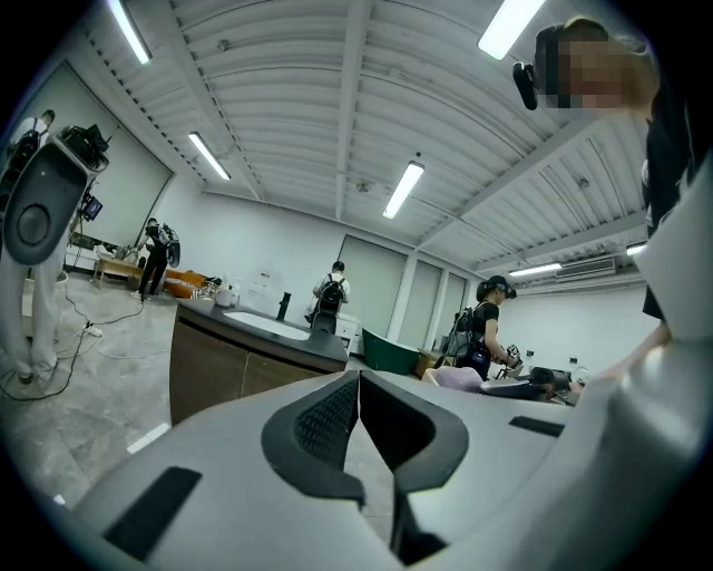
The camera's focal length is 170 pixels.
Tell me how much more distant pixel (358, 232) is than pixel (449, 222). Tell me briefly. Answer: About 4 feet.
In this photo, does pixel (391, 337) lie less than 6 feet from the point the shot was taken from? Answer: no
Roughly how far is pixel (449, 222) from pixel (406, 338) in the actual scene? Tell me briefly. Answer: Approximately 9 feet.
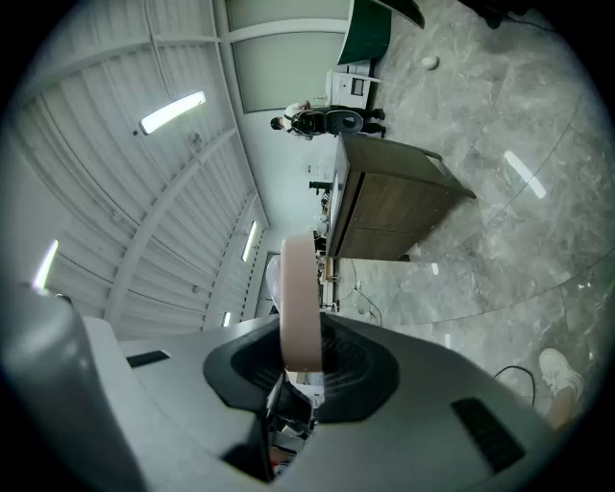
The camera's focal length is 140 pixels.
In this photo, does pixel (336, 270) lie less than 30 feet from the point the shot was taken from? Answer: yes
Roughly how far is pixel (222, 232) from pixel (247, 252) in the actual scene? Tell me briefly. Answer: Approximately 3 feet.
